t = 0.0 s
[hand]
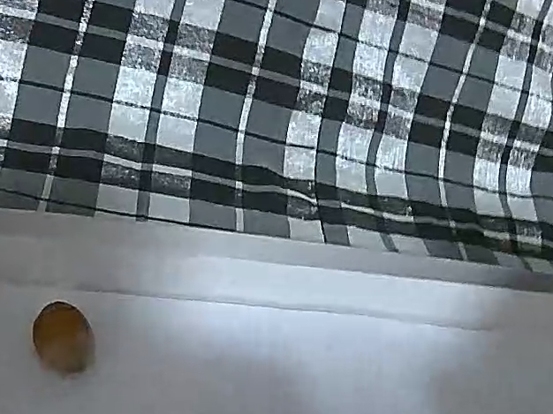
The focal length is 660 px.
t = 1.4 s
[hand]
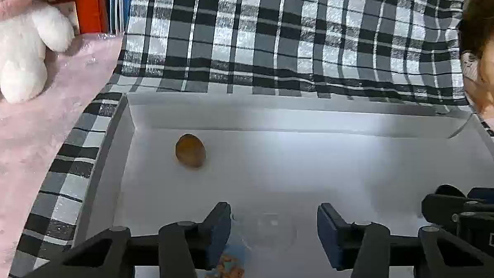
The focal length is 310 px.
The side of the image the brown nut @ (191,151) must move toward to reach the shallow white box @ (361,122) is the right.
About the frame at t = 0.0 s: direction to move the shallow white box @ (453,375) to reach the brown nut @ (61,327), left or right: left
